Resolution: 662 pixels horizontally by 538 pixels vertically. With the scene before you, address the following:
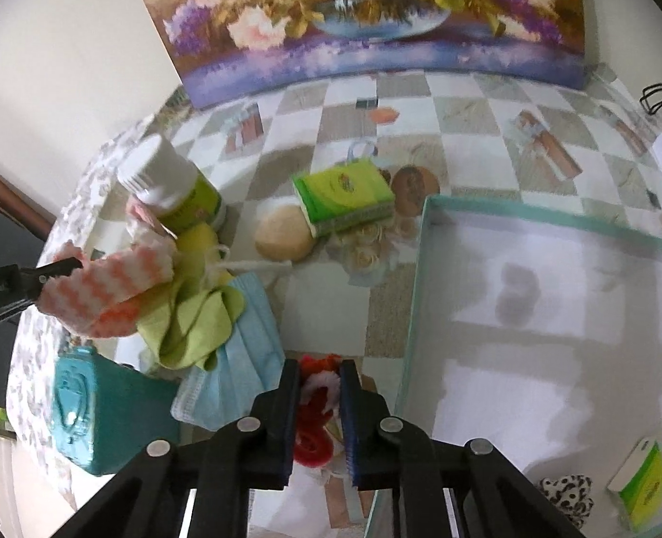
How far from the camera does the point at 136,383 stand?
15.7 centimetres

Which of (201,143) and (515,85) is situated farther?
(201,143)

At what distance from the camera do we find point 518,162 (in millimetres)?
215

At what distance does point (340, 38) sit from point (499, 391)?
16.04 inches

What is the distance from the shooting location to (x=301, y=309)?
210 millimetres

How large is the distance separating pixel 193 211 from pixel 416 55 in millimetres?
326

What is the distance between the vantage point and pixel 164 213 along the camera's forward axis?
0.700 ft

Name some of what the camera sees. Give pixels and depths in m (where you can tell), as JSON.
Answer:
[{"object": "spotted cloth", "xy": [568, 491]}, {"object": "teal-rimmed box", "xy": [416, 259]}, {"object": "pink striped sock", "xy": [118, 287], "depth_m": 0.139}, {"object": "green tissue pack", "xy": [642, 489]}, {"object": "blue face mask", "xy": [238, 359]}, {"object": "green cloth", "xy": [193, 321]}]

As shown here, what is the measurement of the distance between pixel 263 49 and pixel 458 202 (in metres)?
0.339

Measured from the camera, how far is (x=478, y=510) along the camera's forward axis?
45 millimetres

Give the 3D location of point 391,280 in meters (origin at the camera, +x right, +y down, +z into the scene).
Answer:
(0.042, 0.007, 0.203)

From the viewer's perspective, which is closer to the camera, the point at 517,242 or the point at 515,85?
the point at 517,242

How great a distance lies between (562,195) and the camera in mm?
191

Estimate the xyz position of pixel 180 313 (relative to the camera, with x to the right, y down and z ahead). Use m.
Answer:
(-0.092, 0.026, 0.163)

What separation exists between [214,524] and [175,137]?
0.487 meters

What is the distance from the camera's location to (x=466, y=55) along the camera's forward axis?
27.6cm

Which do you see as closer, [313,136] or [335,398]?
[335,398]

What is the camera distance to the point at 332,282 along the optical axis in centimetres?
21.3
